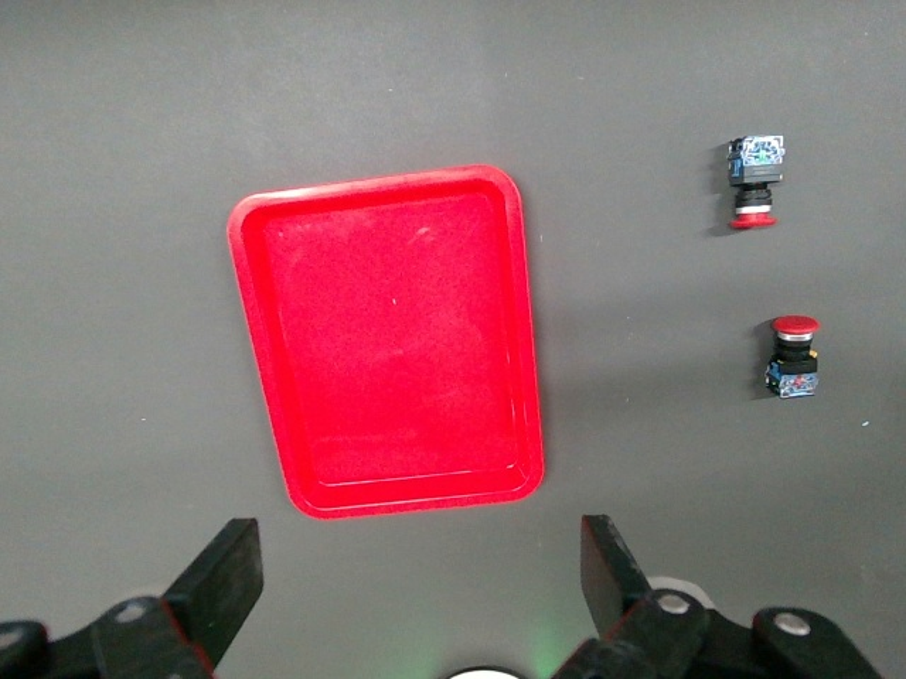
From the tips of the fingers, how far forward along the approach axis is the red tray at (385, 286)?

14.6 inches.

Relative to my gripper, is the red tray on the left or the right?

Left.

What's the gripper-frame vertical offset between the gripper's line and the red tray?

Up: 3.4 inches.

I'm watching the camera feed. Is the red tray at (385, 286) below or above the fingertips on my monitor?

Above.

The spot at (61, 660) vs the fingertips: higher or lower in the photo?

Lower.

